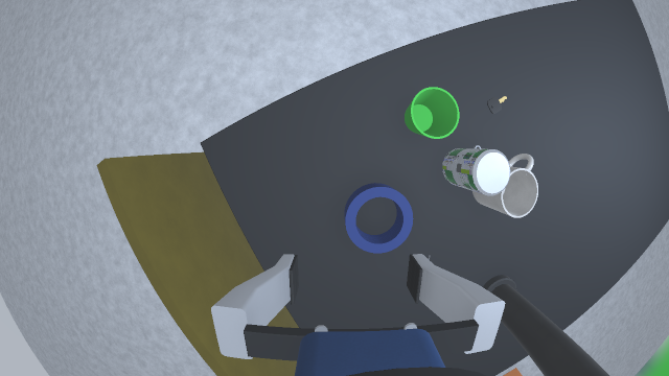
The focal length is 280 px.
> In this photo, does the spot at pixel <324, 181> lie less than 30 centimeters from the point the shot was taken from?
No
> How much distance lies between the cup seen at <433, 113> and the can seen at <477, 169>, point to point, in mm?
roughly 145 millimeters
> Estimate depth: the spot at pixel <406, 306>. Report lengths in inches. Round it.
The camera is 20 inches from the spot at pixel <406, 306>.
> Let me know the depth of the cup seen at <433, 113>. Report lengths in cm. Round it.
The depth is 45 centimeters.
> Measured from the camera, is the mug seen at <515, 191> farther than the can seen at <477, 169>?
Yes
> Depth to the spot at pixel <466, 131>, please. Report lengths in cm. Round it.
Approximately 46 centimeters.
